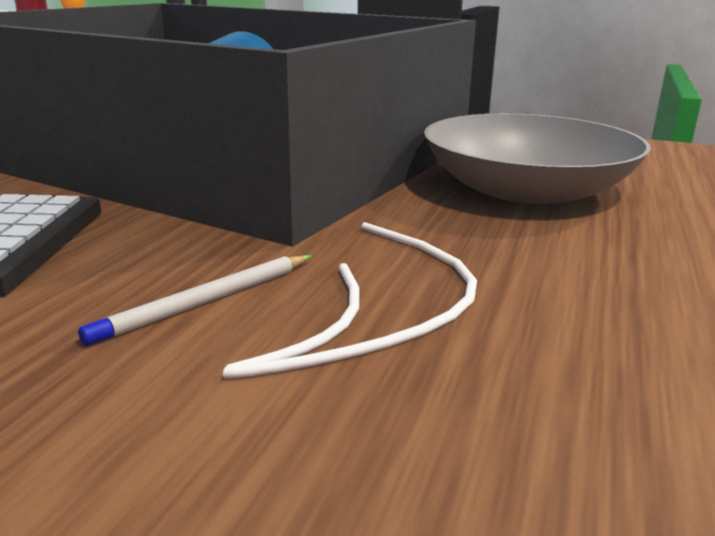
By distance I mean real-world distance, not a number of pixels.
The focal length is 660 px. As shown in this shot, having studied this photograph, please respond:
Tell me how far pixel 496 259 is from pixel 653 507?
207 mm

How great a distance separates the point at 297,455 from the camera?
24.6 cm

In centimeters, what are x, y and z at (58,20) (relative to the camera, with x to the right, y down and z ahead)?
(-30.5, -25.3, 67.0)

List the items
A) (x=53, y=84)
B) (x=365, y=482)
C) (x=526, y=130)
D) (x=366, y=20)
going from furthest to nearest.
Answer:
(x=366, y=20), (x=526, y=130), (x=53, y=84), (x=365, y=482)

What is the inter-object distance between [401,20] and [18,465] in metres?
0.532

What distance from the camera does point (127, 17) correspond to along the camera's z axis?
742mm

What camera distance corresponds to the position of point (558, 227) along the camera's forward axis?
0.463m

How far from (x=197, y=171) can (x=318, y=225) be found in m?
0.090

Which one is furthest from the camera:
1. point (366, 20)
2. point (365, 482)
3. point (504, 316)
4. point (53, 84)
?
point (366, 20)

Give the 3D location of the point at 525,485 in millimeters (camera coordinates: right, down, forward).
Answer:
(59, 77, 233)

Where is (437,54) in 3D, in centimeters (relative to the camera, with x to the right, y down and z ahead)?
(6.7, -18.0, 55.3)

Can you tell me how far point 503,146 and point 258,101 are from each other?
0.904ft

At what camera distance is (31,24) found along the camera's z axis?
64.7 cm

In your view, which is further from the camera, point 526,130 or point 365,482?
point 526,130

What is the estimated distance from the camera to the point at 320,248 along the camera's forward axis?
16.64 inches

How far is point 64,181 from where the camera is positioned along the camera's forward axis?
521mm

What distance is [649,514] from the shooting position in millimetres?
222

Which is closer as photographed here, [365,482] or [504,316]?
[365,482]

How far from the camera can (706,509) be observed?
8.81 inches

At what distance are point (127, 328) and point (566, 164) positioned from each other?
40.5cm

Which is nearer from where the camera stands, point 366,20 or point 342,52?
point 342,52

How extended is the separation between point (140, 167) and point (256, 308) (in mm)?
184

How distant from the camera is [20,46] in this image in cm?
48.9
